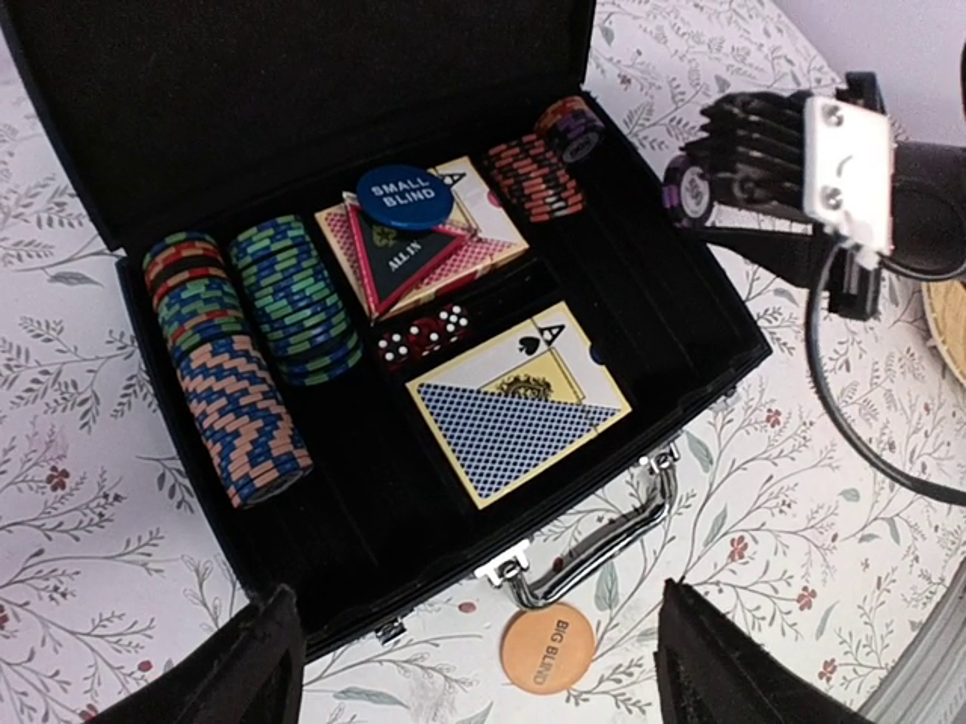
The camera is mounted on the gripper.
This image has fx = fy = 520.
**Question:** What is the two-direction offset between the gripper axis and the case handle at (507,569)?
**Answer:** Shift 12 millimeters to the right and 89 millimeters down.

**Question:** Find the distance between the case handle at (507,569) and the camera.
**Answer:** It's roughly 212 millimeters from the lens.

